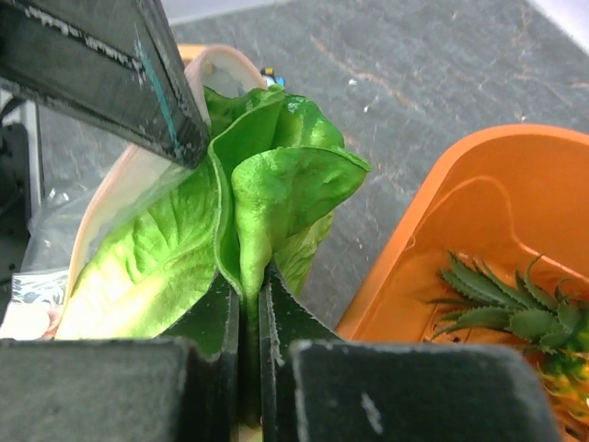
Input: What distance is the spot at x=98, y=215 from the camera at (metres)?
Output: Around 0.145 m.
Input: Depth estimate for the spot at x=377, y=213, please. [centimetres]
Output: Approximately 41.5 cm.
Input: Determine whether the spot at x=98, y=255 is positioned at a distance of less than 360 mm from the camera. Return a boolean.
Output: true
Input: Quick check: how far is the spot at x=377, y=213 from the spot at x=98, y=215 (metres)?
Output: Just about 0.313 m.
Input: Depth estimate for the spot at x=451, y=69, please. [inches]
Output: Estimated at 21.0 in.
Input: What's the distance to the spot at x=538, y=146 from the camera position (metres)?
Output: Around 0.256 m.
